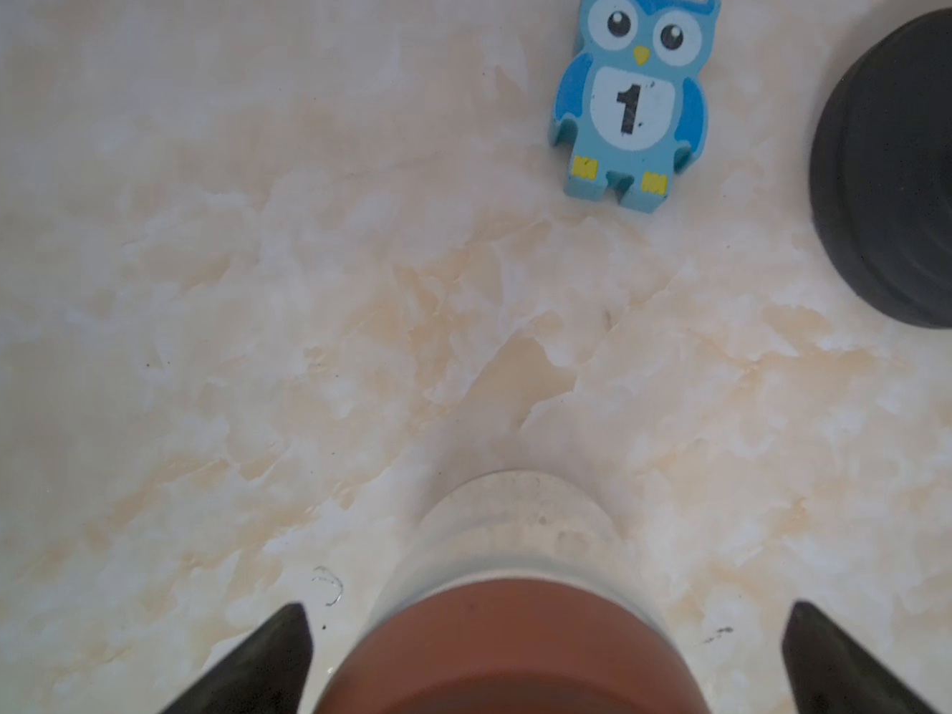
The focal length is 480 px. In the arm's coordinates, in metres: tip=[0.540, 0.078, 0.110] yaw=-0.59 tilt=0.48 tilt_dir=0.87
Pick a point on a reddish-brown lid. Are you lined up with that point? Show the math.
Reddish-brown lid: pixel (512, 698)
Where the gripper would land: (549, 640)
Gap right in the picture ≈ -0.007 m
Gap up in the picture ≈ 0.005 m (as if seen from straight overhead; perspective puts the point's pixel below the landing spot)
Picture right, in the arm's axes = (cos(yaw), sin(yaw)) = (cos(-0.59), sin(-0.59)) = (0.831, -0.556)
Picture up, in the arm's axes = (-sin(yaw), cos(yaw)) = (0.556, 0.831)
Move = gap right × picture right + gap up × picture up = -0.007 × (0.831, -0.556) + 0.005 × (0.556, 0.831) = (-0.003, 0.008) m
Target = tip + move = (0.540, 0.078) + (-0.003, 0.008) = (0.537, 0.086) m
Distance to move = √((-0.003)² + 0.008²) = 0.009 m
Lined up (within 0.02 m)? 0.009 < 0.02, so yes
